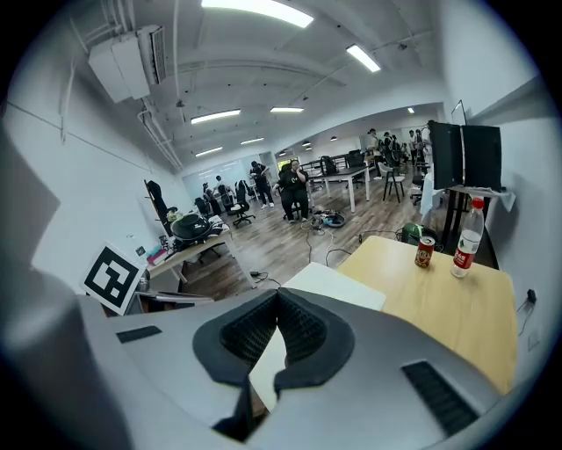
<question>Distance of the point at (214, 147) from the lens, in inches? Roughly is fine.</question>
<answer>About 193 in.</answer>
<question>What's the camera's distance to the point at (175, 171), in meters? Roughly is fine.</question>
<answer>Roughly 4.57 m.</answer>
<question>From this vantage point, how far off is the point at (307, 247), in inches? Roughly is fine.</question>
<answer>Roughly 71 in.</answer>
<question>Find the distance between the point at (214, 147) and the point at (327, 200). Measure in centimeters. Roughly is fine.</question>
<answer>It comes to 504 cm.</answer>
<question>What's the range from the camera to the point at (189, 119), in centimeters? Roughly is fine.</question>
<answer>That's 301 cm.</answer>
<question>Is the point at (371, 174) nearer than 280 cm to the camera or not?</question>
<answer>no</answer>
